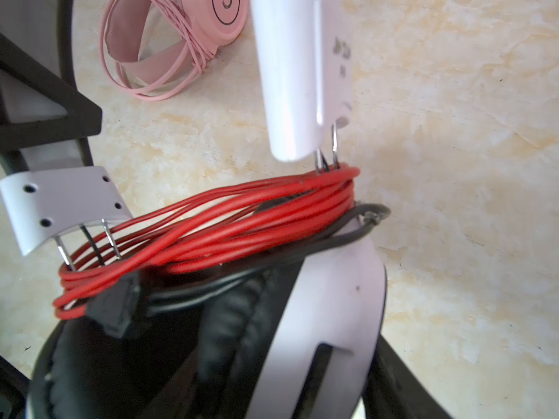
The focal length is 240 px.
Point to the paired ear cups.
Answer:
(328, 308)

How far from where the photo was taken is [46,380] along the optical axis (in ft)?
0.30

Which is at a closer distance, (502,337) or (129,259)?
(129,259)

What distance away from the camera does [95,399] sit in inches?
3.45

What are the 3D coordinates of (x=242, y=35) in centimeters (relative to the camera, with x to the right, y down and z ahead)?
(-5.2, -23.8, 33.5)

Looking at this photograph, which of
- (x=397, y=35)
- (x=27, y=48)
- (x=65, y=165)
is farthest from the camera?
(x=397, y=35)

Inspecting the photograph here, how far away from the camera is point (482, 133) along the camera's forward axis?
0.785ft

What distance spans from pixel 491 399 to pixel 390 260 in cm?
13.1

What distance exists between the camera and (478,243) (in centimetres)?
22.3

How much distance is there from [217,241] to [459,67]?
1.110 feet

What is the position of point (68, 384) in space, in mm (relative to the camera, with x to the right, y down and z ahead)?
(-73, 57, 88)

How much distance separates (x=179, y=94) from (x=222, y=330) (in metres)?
0.35

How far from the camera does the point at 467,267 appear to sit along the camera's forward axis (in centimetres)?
22.1

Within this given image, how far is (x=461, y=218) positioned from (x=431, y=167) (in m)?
0.06

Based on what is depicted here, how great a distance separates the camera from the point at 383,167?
25.6 cm

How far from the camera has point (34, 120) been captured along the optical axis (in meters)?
0.12

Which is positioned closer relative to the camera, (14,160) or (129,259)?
(129,259)

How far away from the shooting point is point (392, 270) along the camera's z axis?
0.24 meters
